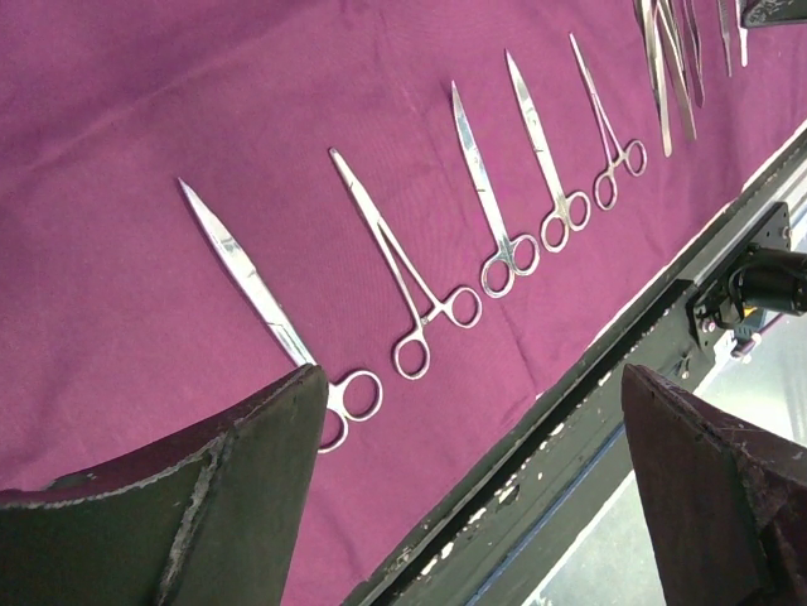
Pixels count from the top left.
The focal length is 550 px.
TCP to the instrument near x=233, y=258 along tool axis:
10 cm
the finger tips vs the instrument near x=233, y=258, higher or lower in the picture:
lower
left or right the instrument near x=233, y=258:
left
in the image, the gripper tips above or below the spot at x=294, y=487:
above
